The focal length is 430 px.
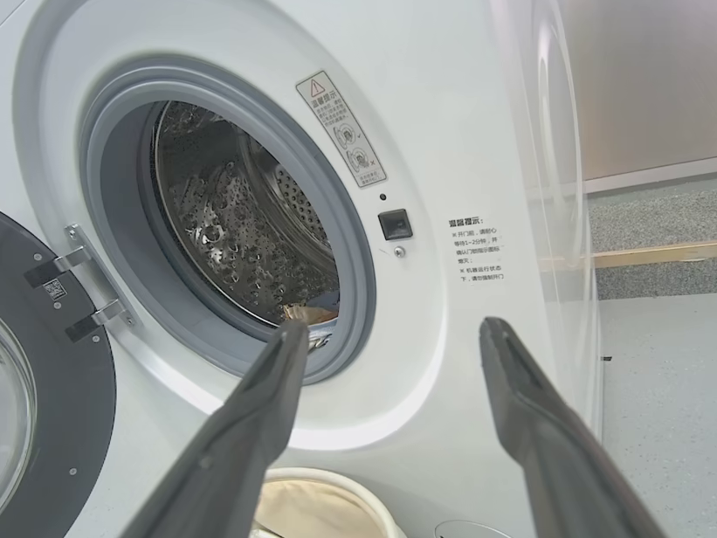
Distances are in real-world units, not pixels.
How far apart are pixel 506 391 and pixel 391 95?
0.724 ft

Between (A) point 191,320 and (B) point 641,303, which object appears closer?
(A) point 191,320

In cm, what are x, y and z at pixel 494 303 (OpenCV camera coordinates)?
(9.7, 2.5, 29.7)

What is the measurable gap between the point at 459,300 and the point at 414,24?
0.181 meters

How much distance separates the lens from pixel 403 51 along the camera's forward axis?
0.243 m

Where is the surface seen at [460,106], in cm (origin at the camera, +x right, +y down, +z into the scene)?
(5.9, -9.4, 24.4)

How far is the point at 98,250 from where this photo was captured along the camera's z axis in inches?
20.71

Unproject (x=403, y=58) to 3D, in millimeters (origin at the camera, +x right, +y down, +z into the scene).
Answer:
(26, -121, 245)

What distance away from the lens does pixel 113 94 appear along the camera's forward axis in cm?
38.9

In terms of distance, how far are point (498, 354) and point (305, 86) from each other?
0.268 meters

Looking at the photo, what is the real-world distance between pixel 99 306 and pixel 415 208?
17.31 inches

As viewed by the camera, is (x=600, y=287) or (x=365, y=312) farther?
(x=600, y=287)

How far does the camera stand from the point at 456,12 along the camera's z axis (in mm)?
221

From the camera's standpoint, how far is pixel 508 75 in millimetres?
234

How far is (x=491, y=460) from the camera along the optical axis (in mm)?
381

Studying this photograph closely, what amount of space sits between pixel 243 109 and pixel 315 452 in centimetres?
38.9

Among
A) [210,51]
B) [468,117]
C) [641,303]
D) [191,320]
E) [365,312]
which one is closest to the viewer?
[468,117]

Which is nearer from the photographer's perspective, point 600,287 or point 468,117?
point 468,117

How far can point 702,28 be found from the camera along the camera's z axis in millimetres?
852

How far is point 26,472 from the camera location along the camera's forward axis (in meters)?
0.475

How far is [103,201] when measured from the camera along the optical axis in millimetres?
476

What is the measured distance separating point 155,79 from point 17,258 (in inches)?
10.58

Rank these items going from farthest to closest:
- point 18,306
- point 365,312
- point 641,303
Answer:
point 641,303, point 18,306, point 365,312
